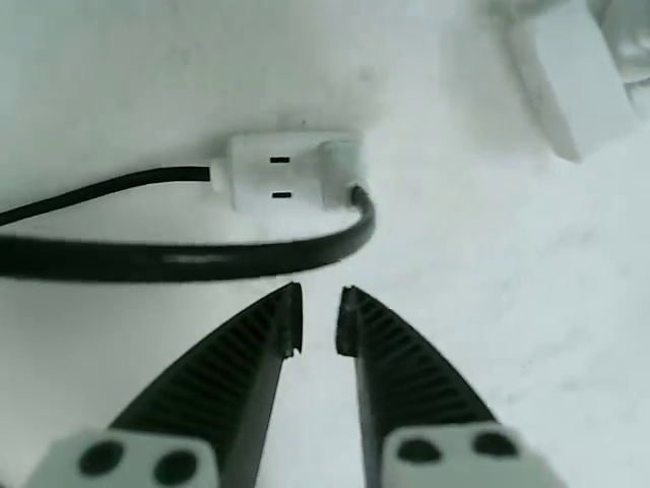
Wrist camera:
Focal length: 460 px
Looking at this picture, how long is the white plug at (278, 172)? 5.8 centimeters
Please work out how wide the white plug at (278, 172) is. 2.9 centimeters
